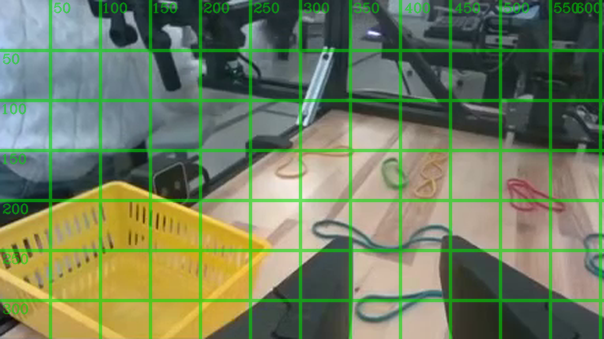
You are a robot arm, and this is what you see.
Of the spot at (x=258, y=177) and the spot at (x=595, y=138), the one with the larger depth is the spot at (x=595, y=138).
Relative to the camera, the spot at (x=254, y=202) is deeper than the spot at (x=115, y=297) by 140 mm.
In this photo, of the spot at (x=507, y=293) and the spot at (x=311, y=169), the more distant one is the spot at (x=311, y=169).
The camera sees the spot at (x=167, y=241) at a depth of 348 mm.
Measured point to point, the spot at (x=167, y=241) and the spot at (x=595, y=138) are 631 mm apart.
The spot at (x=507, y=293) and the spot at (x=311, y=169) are 488 mm apart.
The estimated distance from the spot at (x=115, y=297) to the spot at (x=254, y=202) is 174 mm.
